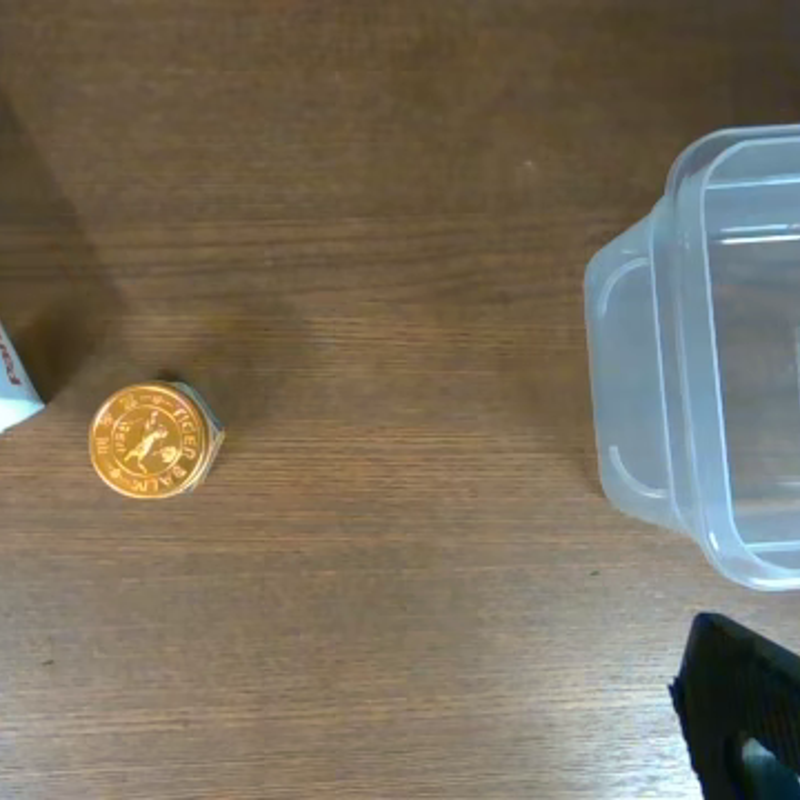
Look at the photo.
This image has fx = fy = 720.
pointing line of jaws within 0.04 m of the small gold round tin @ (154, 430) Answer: no
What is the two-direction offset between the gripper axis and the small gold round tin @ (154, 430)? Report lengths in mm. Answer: 60 mm to the left / 41 mm down.
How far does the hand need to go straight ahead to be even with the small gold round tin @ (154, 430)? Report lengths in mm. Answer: About 139 mm.
